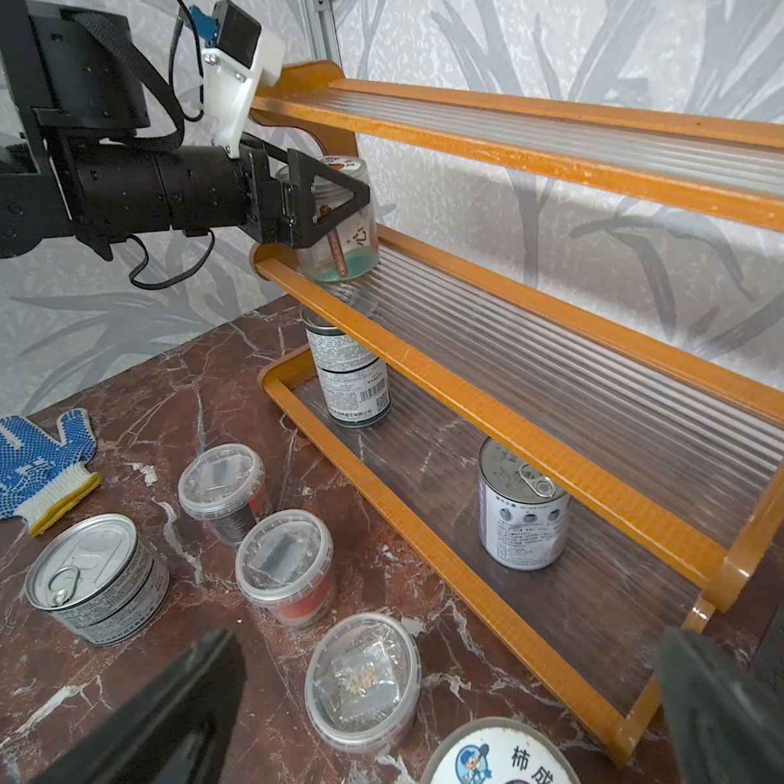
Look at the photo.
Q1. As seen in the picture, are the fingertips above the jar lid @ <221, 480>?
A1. no

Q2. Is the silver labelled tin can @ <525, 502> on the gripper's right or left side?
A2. right

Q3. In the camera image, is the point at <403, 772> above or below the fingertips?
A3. below

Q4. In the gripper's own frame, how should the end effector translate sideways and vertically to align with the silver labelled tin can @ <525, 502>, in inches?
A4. 2.0 inches right and 4.4 inches down

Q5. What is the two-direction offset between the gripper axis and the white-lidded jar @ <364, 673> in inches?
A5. 2.1 inches left and 7.0 inches down

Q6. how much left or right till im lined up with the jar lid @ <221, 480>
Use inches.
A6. 8.0 inches left

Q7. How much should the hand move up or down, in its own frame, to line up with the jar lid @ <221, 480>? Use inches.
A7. 5.9 inches down

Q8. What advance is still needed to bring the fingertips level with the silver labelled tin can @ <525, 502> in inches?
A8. 7.1 inches

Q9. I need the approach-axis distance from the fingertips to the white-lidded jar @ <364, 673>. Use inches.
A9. 4.3 inches

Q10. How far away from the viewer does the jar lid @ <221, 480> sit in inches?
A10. 15.4 inches

